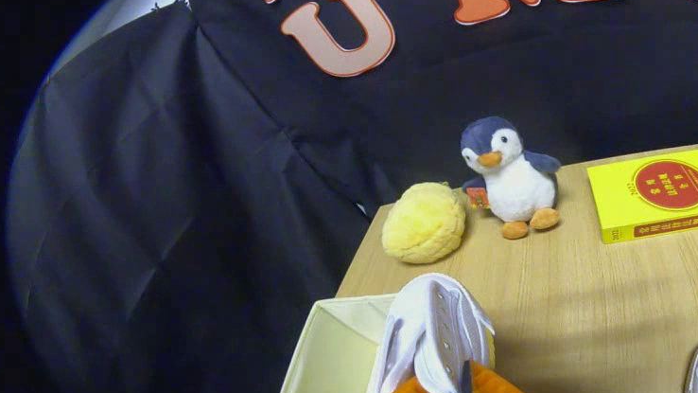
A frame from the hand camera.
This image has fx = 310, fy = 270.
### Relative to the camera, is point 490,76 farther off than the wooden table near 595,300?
Yes

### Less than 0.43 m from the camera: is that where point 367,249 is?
No

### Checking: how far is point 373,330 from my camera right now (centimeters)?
About 39.7 cm

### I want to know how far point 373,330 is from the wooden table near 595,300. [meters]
About 0.312 m

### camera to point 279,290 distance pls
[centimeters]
About 104.9 cm

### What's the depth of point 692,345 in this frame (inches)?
About 5.4 in

